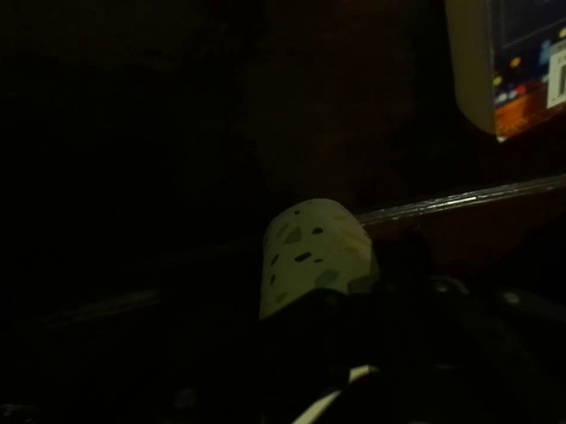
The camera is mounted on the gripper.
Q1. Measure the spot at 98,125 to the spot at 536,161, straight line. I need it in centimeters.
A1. That's roughly 23.6 centimeters.

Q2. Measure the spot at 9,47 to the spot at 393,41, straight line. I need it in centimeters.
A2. That's roughly 14.4 centimeters.

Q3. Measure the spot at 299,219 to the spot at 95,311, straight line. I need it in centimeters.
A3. That's roughly 15.1 centimeters.

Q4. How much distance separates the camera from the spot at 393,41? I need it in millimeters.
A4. Roughly 179 millimeters from the viewpoint.

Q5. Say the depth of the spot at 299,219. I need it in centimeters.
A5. 22.6 centimeters from the camera.

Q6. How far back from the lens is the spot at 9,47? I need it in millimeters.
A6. 161 millimeters or so.

